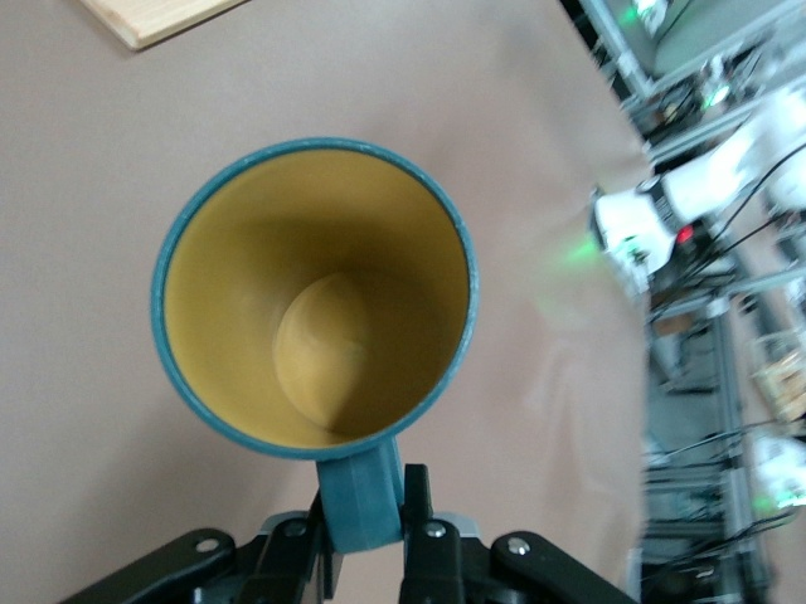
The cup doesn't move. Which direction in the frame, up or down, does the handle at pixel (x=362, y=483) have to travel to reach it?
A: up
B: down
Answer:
A
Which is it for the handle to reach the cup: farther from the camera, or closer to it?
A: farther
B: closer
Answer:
A
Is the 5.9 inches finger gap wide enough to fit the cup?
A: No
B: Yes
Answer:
B
